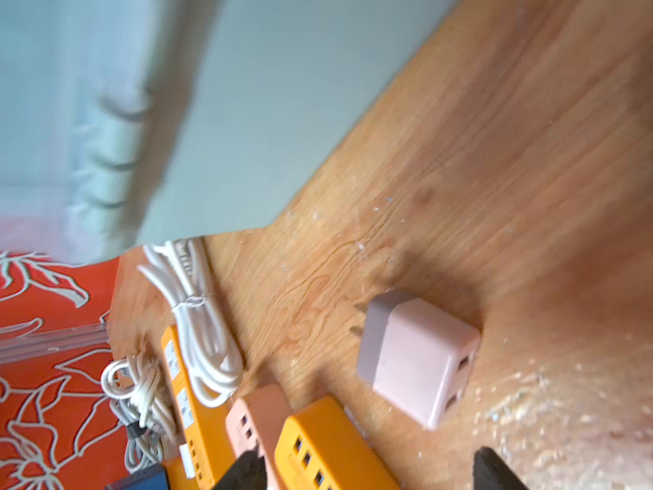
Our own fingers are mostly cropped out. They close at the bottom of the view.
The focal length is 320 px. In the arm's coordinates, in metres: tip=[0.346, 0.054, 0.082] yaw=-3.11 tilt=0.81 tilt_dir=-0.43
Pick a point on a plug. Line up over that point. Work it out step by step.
Plug: at (416, 358)
Going straight down, the gripper lands at: (456, 403)
Gap right in the image ≈ -0.012 m
Gap up in the image ≈ 0.016 m
Image right, in the arm's axes = (cos(yaw), sin(yaw)) = (cos(-3.11), sin(-3.11)) = (-1.000, -0.032)
Image up, in the arm's axes = (-sin(yaw), cos(yaw)) = (0.032, -1.000)
Move = gap right · image right + gap up · image up = -0.012 · (-1.000, -0.032) + 0.016 · (0.032, -1.000) = (0.013, -0.016) m
Target = tip + move = (0.346, 0.054) + (0.013, -0.016) = (0.359, 0.038) m
Distance to move = √(0.013² + (-0.016)²) = 0.021 m
Lined up before moving (within 0.02 m)? 0.021 ≥ 0.02, so no
